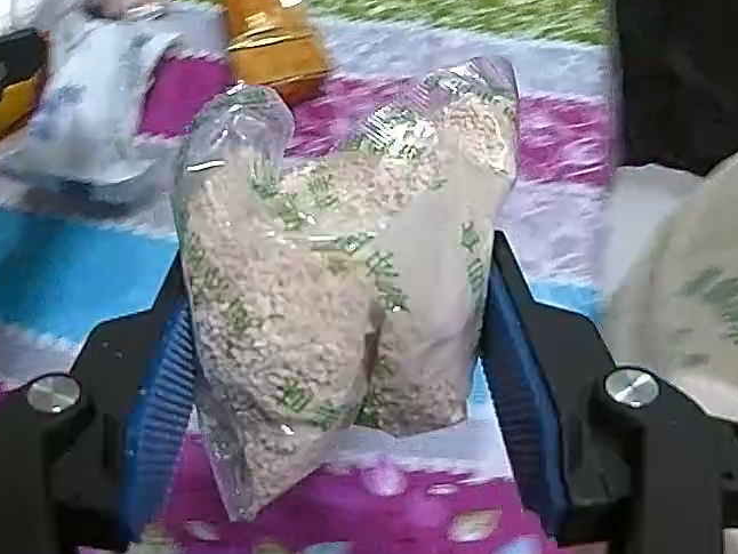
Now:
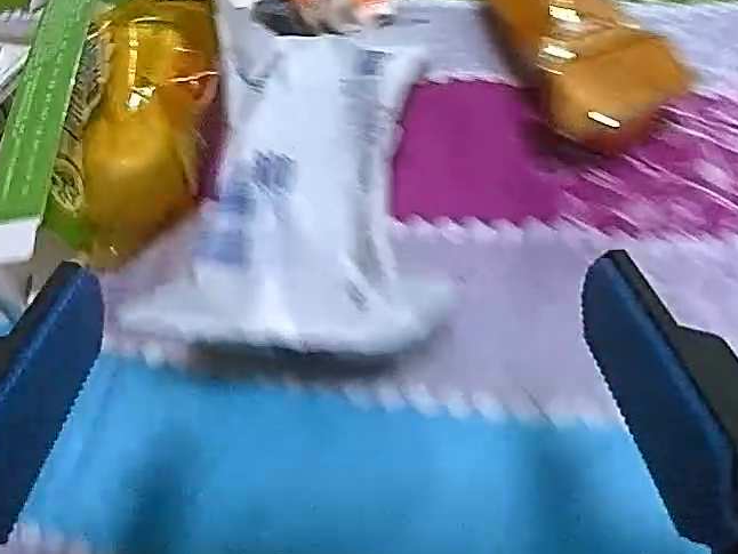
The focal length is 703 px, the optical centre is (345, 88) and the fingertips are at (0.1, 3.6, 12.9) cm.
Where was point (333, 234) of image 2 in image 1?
[100, 130]
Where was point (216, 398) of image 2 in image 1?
[32, 223]
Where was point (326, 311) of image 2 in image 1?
[91, 167]
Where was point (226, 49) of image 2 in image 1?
[55, 25]
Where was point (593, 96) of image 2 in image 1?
[260, 71]
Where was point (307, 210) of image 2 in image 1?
[88, 116]
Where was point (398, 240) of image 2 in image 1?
[139, 143]
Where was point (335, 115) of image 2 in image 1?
[110, 69]
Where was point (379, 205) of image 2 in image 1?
[131, 123]
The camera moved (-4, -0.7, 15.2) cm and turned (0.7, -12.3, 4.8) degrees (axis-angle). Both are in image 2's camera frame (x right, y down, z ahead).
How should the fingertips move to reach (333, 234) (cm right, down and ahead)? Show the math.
In image 1: (100, 130)
Lens distortion: small
Corrected for the turn = (100, 130) rotated by (-0.7, 12.3, -4.8) degrees = (264, 150)
Parallax in y = 150 - 234 = -84 px
Pixels from centre = 150 - 88 = 62 px
Depth = (focal length * move down - pixels from centre * move ahead) / parallax = (703 * (-0.7) - 62 * 15.2) / (-84) = (-492.1 - 942.4) / (-84) = -1434.5 / (-84) = 17.1 cm
Right of the camera = (x - centre x) * depth / focal length = (333 - 345) * 17.1 / 703 = -0.3 cm
Down from the camera = (y - centre y) * depth / focal length = (234 - 88) * 17.1 / 703 = 3.6 cm
Offset = (right, down, depth) - fingertips = (-0.3, 3.6, 17.1) - (0.1, 3.6, 12.9) = (-0.4, 0.0, 4.2) cm
Between the fingers? no
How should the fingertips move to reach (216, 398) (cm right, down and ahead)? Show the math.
In image 1: (32, 223)
Lens distortion: noticeable, but triangulation still works here
Corrected for the turn = (32, 223) rotated by (-0.7, 12.3, -4.8) degrees = (210, 241)
Parallax in y = 241 - 398 = -157 px
Pixels from centre = 241 - 88 = 153 px
Depth = (focal length * move down - pixels from centre * move ahead) / parallax = (703 * (-0.7) - 153 * 15.2) / (-157) = (-492.1 - 2325.6) / (-157) = -2817.7 / (-157) = 17.9 cm
Right of the camera: about -3.6 cm
Down from the camera: about 8.6 cm
Offset = (right, down, depth) - fingertips = (-3.6, 8.6, 17.9) - (0.1, 3.6, 12.9) = (-3.7, 5.0, 5.0) cm
Between the fingers? no
